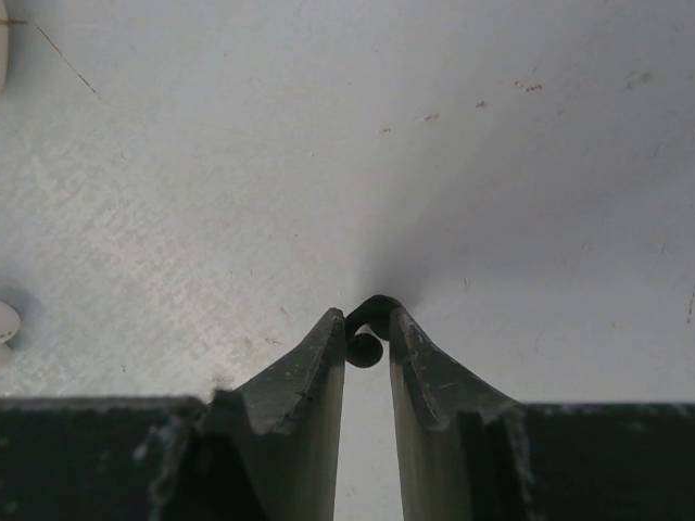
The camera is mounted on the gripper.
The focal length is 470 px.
The actual distance between point column 413, row 326 and point column 275, row 313 is close to 6.2 cm.
The actual distance between point column 620, row 379 and point column 581, row 360 is close to 1.8 cm.
The actual distance between point column 201, row 112 and point column 377, row 194 is close to 6.1 cm.
